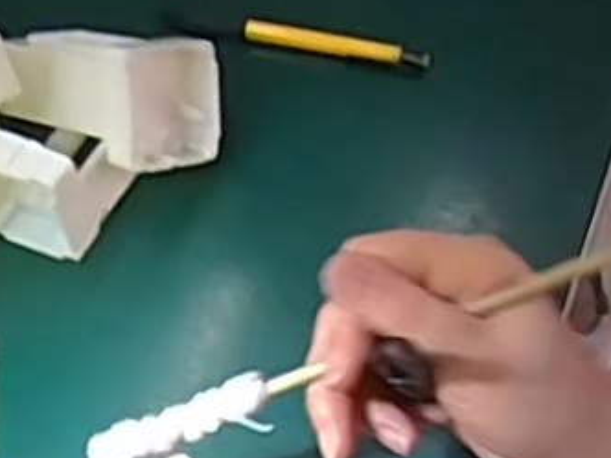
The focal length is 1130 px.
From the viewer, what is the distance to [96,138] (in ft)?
1.719

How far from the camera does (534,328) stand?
36.5 centimetres

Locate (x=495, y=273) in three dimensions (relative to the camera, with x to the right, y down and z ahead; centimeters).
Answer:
(6.2, 1.4, 36.2)

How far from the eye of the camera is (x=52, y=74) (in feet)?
1.756

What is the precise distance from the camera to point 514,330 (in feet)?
1.181

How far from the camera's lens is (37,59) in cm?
53.8

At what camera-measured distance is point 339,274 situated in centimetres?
35.4

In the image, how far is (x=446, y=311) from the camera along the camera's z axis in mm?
356

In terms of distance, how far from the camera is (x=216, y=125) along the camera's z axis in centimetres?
53.2

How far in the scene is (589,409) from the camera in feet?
1.159

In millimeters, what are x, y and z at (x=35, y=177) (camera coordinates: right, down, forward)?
(-112, -21, 489)

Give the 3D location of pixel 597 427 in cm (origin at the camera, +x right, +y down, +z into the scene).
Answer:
(9.4, 6.4, 35.5)
